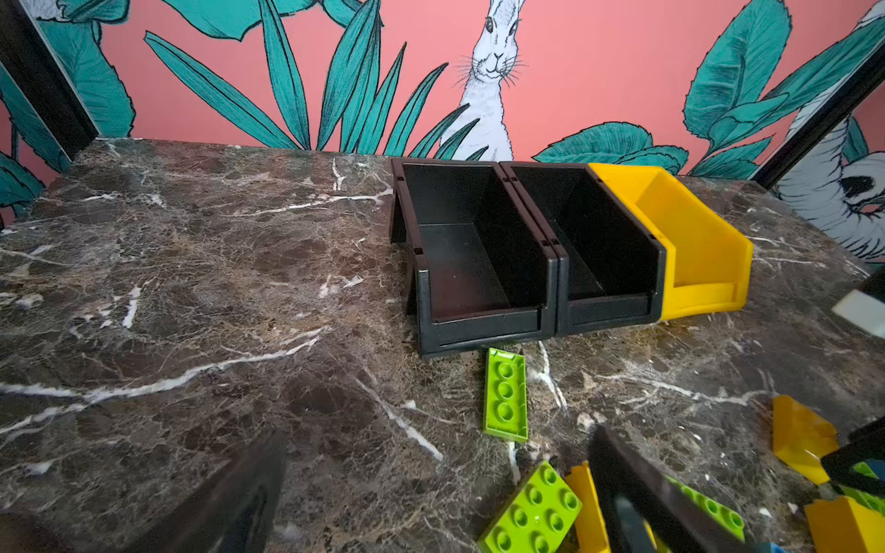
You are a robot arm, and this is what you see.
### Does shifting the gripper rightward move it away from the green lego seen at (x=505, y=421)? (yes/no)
No

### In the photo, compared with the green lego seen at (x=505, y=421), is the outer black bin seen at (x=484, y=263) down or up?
Up

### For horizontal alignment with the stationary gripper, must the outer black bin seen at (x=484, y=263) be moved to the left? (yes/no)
Yes

